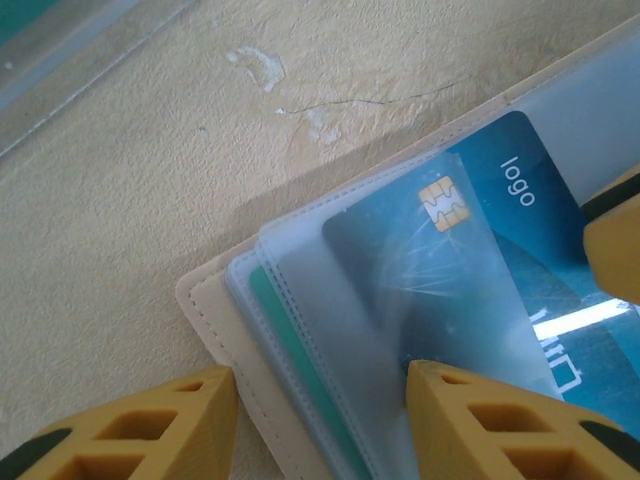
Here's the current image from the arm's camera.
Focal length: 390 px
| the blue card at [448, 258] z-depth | 0.089 m |
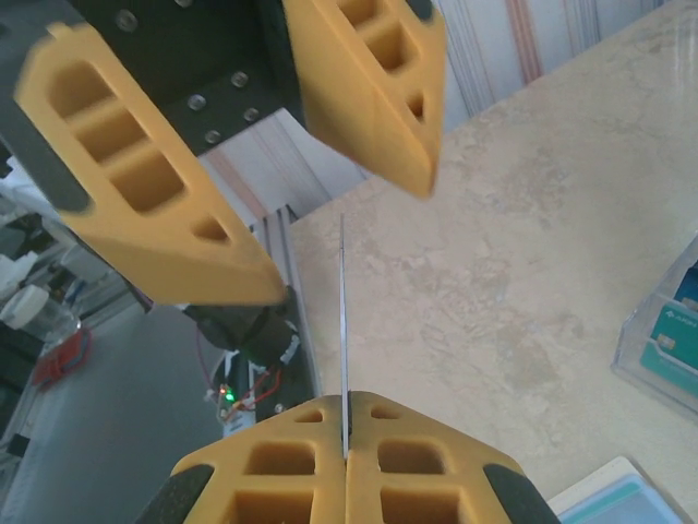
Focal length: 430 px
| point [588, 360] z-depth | 0.356 m |
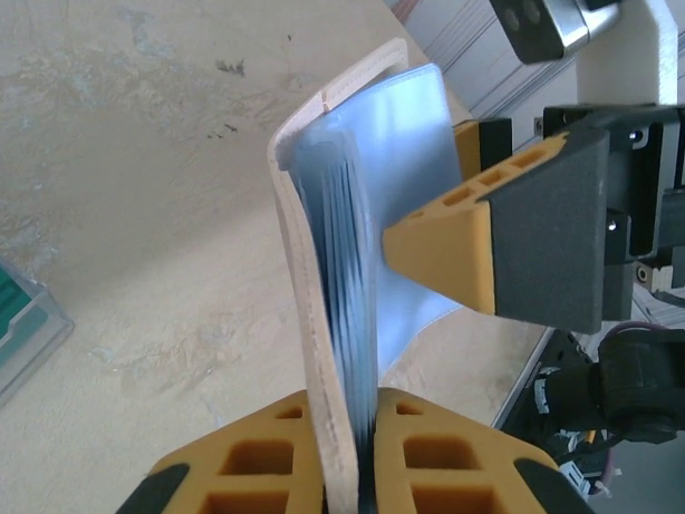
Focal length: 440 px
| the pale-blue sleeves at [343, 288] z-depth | 0.072 m |
